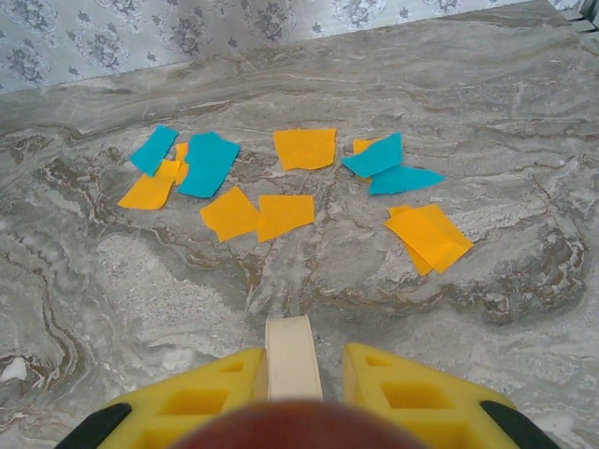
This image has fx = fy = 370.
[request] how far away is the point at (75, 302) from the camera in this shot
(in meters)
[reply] 0.311 meters
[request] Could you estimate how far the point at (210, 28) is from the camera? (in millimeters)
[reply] 480 millimeters
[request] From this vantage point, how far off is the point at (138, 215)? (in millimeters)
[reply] 358 millimeters
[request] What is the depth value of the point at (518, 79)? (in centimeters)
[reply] 39.4 centimeters
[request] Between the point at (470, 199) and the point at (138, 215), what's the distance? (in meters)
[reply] 0.310 meters
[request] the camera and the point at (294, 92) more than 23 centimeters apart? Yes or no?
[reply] yes
